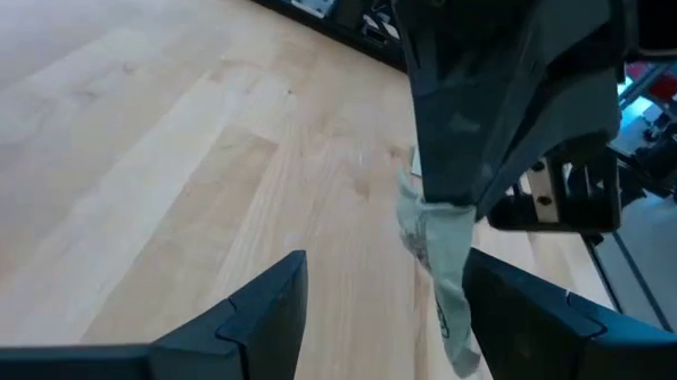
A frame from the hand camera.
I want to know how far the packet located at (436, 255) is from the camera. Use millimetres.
89
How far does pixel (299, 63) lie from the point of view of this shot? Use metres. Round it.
0.46
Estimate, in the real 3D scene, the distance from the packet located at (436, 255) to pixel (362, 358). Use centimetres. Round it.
16
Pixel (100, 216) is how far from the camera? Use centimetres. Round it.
23
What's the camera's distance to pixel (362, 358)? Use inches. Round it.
9
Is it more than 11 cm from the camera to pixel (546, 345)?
no
